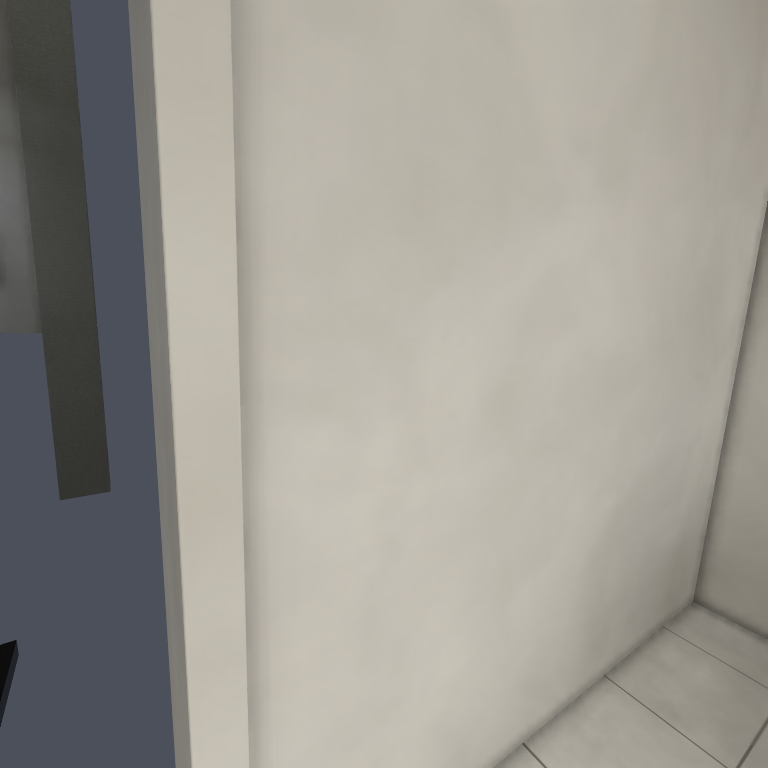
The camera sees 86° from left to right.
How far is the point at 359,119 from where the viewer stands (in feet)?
1.380

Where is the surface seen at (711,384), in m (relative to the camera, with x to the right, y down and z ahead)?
(0.840, 0.001, 1.055)

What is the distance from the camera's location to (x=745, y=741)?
842mm

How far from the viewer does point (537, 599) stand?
0.763 metres

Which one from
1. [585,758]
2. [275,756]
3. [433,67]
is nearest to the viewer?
[433,67]

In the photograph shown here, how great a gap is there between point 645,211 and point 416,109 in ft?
1.731

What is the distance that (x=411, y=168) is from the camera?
0.464 meters

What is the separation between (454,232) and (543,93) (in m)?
0.246

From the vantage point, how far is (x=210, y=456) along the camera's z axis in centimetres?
32.6

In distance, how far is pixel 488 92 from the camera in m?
0.506

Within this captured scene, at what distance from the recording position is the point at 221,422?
326 mm

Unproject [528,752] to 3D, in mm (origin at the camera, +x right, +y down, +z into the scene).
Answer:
(283, 721, 805)

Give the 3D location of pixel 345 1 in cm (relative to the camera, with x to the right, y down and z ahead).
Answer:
(-3.7, -36.6, 39.4)

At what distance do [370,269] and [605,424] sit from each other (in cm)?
59.3

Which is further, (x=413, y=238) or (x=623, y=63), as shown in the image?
(x=623, y=63)

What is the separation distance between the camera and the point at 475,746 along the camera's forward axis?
28.71 inches

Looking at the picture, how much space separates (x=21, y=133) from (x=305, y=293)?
6.026ft

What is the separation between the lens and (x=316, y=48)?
386mm

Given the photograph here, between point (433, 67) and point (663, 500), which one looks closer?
point (433, 67)

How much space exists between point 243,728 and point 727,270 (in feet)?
4.206

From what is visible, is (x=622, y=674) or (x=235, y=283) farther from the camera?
(x=622, y=674)

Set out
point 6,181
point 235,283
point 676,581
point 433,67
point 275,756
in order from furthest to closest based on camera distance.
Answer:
point 6,181, point 676,581, point 275,756, point 433,67, point 235,283

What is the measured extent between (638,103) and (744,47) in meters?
0.436
